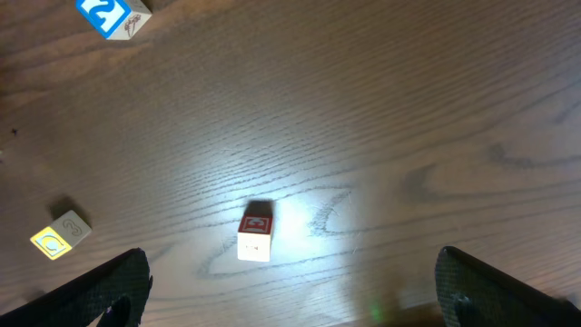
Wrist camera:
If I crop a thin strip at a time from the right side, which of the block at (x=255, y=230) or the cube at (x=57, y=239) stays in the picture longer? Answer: The cube.
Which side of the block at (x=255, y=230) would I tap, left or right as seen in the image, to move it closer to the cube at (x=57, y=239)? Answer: Right.
